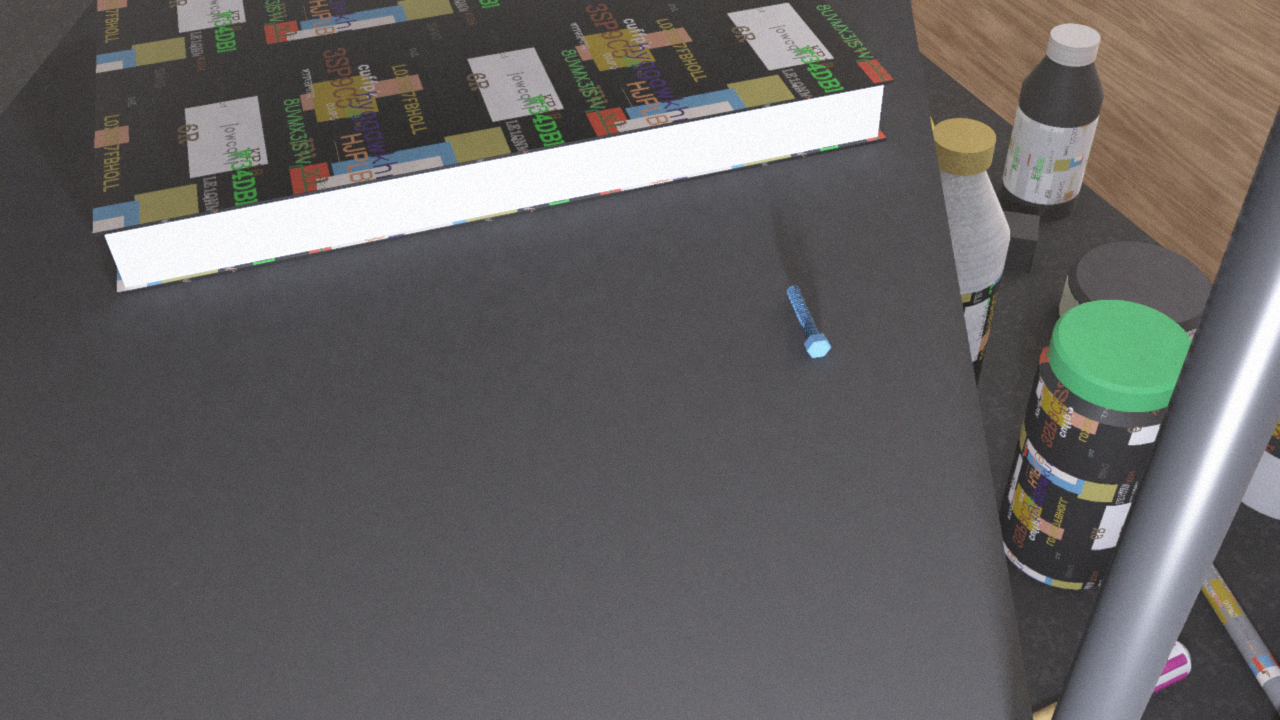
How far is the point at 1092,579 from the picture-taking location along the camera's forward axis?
0.622m

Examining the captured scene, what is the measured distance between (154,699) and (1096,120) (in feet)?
2.404

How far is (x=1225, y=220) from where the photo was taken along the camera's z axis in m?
1.196

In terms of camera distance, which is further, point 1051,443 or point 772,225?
point 1051,443

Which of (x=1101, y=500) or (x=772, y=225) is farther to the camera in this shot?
(x=1101, y=500)

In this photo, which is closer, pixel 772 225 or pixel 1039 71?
pixel 772 225

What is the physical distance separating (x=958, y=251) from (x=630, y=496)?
410 millimetres

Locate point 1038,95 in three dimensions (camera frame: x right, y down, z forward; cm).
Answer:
(25.3, -16.8, 79.9)

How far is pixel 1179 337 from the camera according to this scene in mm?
559

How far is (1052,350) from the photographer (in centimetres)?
56.3

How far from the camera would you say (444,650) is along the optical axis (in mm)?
224

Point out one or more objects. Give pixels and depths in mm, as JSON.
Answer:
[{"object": "bottle", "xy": [1054, 127], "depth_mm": 803}, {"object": "jar", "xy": [1088, 438], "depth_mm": 558}]

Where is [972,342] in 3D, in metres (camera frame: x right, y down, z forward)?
(0.175, -0.009, 0.662)

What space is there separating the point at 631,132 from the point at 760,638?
0.138 meters

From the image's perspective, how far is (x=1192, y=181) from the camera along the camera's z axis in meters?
1.220

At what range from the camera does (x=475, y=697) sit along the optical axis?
217 mm

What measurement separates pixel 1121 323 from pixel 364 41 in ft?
1.223

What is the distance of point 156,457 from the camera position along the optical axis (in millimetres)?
260
